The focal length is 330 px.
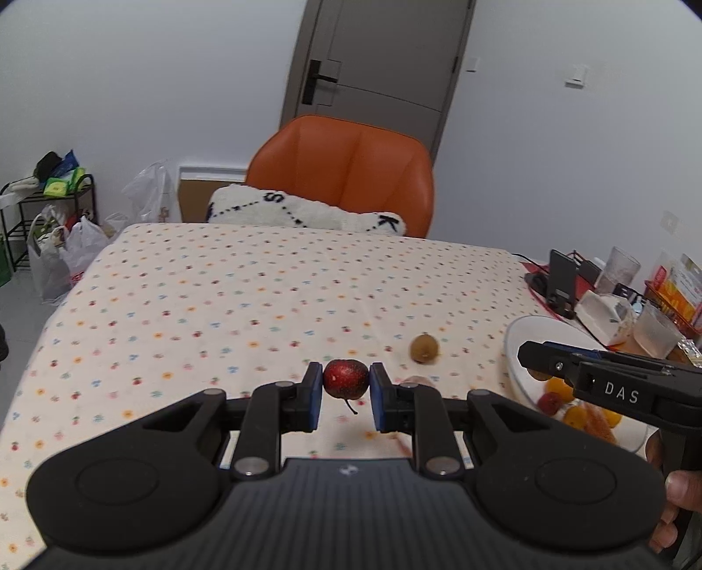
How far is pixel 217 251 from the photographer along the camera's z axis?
397mm

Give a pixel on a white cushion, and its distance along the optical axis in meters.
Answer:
[303, 213], 0.737 meters

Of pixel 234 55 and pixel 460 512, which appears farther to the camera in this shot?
pixel 234 55

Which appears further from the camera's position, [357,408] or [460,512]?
[357,408]

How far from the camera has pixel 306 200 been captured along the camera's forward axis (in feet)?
2.479

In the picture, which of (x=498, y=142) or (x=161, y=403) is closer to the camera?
(x=161, y=403)

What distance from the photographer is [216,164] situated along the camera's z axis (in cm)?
147.9

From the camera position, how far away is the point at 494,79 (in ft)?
3.956

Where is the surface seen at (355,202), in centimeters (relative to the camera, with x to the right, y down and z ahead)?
(1.9, -23.6, 82.5)

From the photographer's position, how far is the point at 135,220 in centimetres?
130.1

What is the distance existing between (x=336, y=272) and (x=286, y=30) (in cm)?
147.5

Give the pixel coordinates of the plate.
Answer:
(512,350)

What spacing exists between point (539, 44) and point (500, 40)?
11.13 inches

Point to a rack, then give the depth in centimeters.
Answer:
(89, 188), 123.4 centimeters

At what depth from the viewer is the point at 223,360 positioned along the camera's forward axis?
0.254 m

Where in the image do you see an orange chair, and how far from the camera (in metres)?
[347, 171], 0.817 metres

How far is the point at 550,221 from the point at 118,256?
1255 mm

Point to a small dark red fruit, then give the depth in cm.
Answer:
[345, 378], 14.2 cm

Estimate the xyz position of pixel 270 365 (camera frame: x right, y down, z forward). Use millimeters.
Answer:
(-64, 60, 263)

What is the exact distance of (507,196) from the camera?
4.014 feet

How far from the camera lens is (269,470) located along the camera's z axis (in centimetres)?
6.0

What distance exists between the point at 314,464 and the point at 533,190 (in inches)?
52.32
